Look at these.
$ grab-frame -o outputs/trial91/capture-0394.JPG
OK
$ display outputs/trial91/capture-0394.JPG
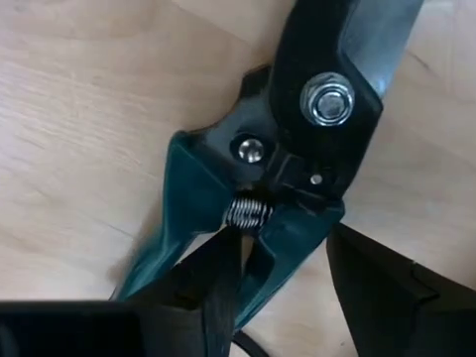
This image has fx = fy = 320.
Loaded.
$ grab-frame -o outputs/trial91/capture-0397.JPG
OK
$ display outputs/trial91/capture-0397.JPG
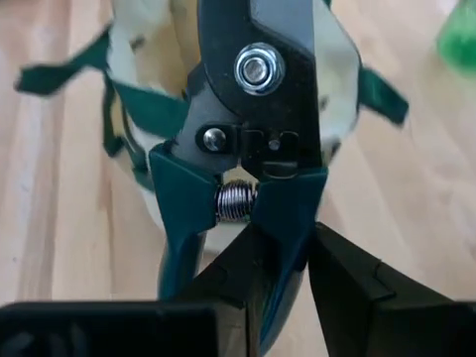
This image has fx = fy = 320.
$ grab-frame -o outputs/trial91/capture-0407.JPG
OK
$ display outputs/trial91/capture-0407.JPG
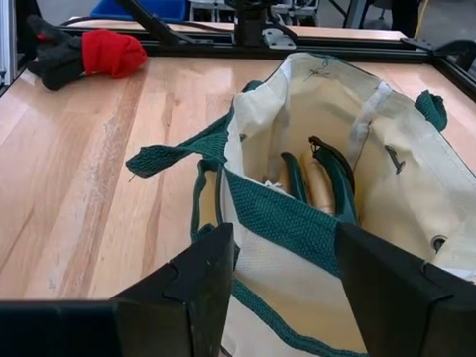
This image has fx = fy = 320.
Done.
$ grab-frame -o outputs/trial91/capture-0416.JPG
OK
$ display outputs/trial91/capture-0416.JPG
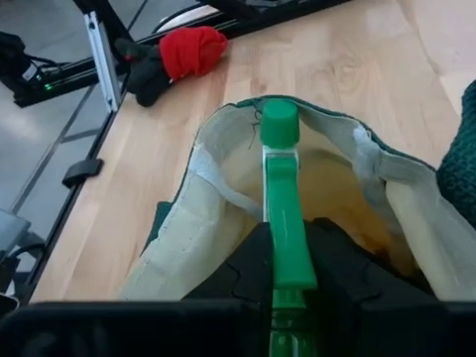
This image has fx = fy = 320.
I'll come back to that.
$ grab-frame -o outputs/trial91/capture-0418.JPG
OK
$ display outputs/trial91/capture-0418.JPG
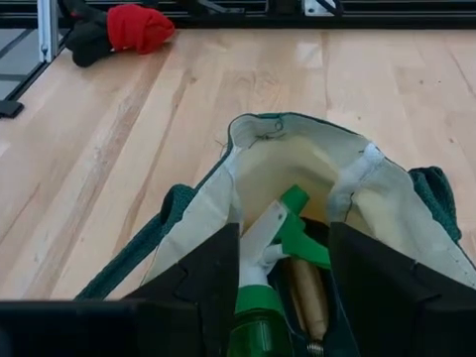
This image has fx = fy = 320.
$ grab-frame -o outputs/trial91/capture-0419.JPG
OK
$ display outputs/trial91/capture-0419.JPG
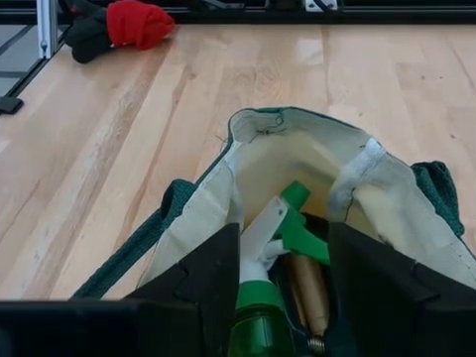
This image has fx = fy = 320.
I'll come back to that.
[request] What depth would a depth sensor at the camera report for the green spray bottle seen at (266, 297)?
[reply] Close to 166 millimetres.
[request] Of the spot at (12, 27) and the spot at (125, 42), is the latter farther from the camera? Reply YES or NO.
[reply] NO.
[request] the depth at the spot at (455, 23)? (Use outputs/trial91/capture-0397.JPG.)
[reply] The depth is 352 millimetres.
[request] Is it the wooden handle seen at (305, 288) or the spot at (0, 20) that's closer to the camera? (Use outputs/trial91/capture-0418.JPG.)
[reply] The wooden handle seen at (305, 288), by the look of it.
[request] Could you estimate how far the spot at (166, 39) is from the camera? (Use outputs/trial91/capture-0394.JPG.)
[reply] It's 76 millimetres away.
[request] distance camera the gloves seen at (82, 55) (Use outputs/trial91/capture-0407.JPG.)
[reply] I'd say 466 millimetres.
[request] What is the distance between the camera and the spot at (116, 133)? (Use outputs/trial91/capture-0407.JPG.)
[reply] Somewhere near 403 millimetres.
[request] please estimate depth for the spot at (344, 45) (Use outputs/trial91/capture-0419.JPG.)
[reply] It's about 474 millimetres away.
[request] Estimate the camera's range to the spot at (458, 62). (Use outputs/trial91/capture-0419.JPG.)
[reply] Maybe 427 millimetres.
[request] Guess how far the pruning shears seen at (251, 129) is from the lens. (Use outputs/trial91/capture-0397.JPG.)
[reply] The camera is 88 millimetres from the pruning shears seen at (251, 129).
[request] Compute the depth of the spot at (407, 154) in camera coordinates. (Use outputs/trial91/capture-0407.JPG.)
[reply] It's roughly 190 millimetres from the lens.
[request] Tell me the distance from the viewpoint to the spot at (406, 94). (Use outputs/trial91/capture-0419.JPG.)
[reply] The camera is 391 millimetres from the spot at (406, 94).
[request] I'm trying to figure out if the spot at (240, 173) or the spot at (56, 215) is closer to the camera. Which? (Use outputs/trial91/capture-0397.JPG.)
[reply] That would be the spot at (240, 173).
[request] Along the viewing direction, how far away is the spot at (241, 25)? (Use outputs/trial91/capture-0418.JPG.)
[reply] 537 millimetres, roughly.
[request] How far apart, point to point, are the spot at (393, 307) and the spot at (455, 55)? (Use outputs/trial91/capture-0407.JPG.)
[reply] My estimate is 714 millimetres.
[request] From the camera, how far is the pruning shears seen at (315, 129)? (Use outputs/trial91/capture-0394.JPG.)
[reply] Depth: 77 millimetres.
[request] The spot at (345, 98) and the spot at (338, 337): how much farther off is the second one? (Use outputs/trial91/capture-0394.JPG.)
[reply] Approximately 86 millimetres.
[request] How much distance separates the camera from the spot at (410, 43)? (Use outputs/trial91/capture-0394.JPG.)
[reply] I'd estimate 71 millimetres.
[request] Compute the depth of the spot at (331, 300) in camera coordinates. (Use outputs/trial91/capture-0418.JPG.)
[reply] Roughly 182 millimetres from the viewpoint.
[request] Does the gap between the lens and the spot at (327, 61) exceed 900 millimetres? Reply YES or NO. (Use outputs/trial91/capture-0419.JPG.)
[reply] NO.
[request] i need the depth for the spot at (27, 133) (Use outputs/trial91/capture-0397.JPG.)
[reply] I'd estimate 326 millimetres.
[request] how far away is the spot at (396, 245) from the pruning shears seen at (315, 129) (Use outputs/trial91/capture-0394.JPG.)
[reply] They're about 63 millimetres apart.
